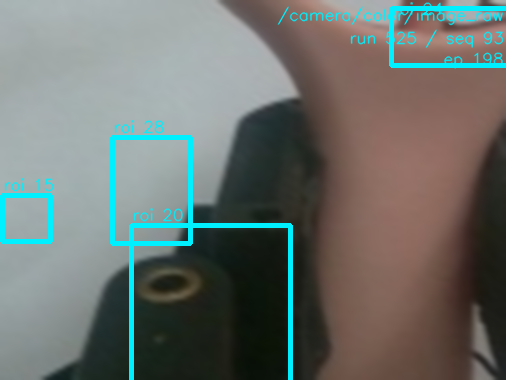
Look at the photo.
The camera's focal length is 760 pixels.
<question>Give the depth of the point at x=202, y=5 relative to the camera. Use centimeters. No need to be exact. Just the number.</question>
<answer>39</answer>
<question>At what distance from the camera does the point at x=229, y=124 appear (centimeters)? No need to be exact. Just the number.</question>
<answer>31</answer>
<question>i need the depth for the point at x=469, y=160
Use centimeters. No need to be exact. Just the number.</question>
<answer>9</answer>
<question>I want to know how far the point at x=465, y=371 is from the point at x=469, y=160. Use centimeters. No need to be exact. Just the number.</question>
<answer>3</answer>
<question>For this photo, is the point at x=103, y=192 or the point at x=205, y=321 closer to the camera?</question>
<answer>point at x=205, y=321</answer>
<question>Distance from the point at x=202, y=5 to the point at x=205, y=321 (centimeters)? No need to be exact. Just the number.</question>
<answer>35</answer>
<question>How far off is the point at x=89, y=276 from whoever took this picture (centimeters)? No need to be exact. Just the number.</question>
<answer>24</answer>
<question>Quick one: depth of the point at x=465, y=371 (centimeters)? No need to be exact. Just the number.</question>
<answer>10</answer>
